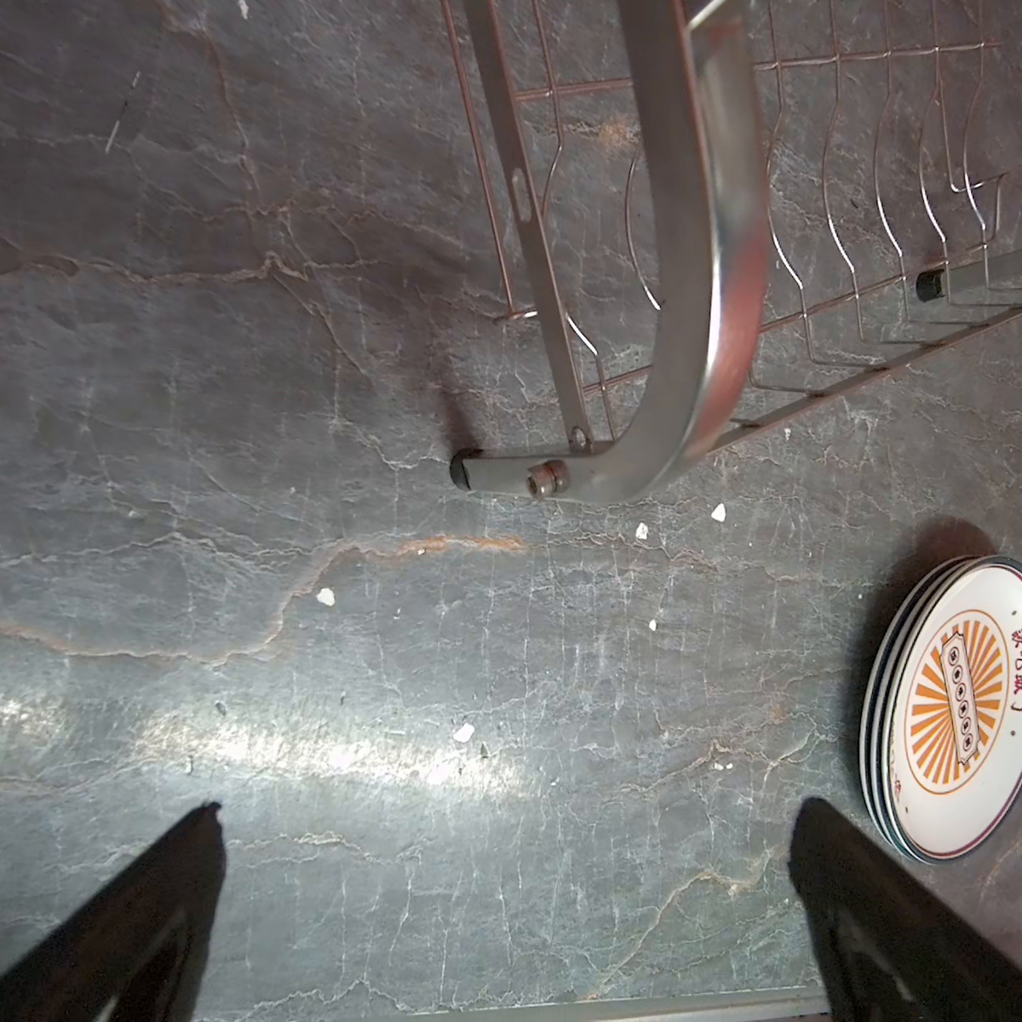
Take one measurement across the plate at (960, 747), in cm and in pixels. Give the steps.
True size ≈ 17.8 cm
Opposite edges: (932, 859), (999, 557)
Size in pixels = sqrt((999 - 932)^2 + (859 - 557)^2) = 309 px
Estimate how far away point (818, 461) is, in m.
0.317
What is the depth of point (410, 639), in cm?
22.5
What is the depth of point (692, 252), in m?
0.085
